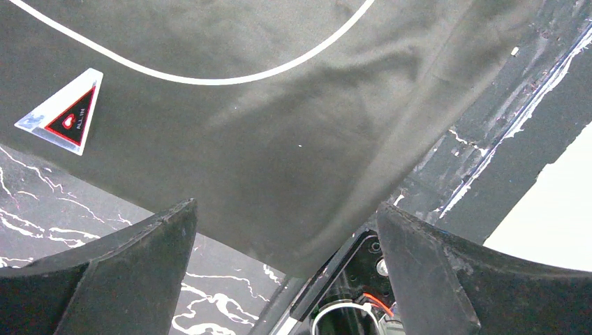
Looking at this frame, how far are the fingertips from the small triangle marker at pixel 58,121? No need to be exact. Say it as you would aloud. one hundred seventy-one millimetres
